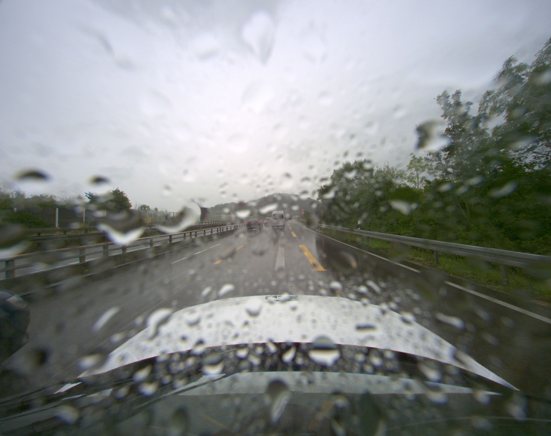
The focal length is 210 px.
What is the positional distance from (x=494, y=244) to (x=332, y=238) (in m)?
8.90

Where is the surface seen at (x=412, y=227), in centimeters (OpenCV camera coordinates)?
(813, 62, 1256)

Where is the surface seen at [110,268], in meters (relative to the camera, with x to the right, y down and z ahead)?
(-5.25, 1.59, 6.39)

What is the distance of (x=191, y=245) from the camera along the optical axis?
1226cm

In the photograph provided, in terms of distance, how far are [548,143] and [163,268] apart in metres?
15.8

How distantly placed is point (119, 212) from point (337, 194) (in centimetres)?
4482

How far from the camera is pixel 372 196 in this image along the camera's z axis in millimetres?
19376

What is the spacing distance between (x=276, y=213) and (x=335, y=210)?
9.90 metres

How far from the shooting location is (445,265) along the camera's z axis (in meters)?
6.13

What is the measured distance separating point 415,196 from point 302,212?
3986 cm

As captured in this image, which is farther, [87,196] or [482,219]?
[87,196]

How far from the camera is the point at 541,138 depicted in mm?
7179

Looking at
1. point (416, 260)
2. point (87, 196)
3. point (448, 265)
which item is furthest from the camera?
point (87, 196)

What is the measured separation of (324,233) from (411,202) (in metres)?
8.58

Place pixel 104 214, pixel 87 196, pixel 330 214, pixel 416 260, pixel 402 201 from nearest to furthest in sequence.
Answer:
pixel 416 260, pixel 402 201, pixel 330 214, pixel 104 214, pixel 87 196

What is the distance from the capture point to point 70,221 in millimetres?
34948

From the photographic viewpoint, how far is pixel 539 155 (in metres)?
7.28

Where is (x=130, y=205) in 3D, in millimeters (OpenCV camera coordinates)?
(-37552, -2791, 51995)

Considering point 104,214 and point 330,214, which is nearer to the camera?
point 330,214

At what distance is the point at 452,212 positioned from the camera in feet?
34.0

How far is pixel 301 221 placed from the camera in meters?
63.2

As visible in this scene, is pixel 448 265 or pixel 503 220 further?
pixel 503 220

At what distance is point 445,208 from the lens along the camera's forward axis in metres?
12.1
